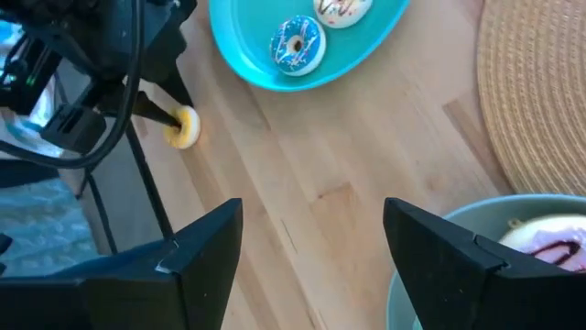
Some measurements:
The planar move that aligns the end effector with the donut at (x=298, y=41) is 0.6cm left and 6.4cm up.
The approach-axis offset between the TCP and the donut at (x=298, y=41) is 17.4cm.
